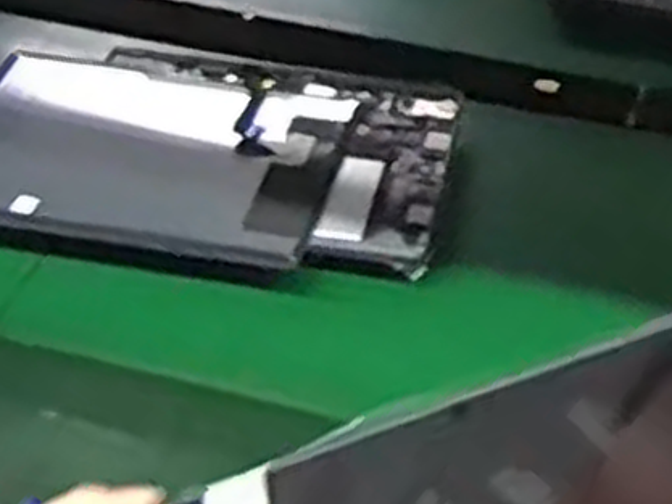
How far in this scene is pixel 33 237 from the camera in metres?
0.747

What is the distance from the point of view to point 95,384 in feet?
2.177

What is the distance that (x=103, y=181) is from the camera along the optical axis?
30.27 inches

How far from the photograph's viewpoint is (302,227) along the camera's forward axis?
2.400 feet

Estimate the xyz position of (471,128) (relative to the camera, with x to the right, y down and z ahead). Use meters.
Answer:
(0.093, -0.086, 0.810)

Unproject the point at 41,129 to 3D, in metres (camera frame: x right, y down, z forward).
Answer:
(-0.193, -0.082, 0.806)

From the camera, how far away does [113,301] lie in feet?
2.398

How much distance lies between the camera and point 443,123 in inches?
31.65

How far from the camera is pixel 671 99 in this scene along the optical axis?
82.6 cm

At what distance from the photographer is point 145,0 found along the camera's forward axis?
0.942 metres

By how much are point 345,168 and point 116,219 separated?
0.474 feet

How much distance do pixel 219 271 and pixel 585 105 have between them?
29.5 cm

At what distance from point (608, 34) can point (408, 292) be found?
1.111 ft

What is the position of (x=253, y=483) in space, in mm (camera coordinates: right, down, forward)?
(-24, 70, 377)

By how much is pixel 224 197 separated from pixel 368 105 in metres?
0.126

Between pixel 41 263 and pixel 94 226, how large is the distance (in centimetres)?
3.8

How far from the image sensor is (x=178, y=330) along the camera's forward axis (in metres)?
0.724
